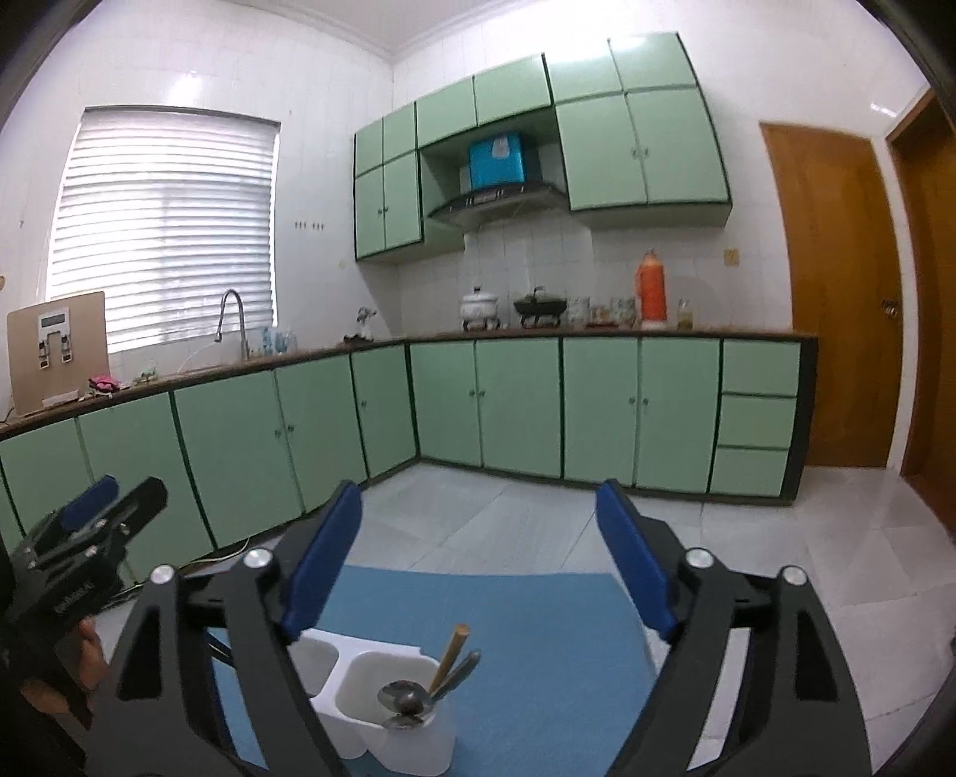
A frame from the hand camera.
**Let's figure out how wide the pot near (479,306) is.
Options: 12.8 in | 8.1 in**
8.1 in

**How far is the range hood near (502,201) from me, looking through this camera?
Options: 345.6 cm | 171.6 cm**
171.6 cm

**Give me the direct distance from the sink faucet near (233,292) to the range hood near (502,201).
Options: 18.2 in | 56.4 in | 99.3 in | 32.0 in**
56.4 in

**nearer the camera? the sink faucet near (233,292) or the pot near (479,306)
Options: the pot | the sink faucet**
the sink faucet

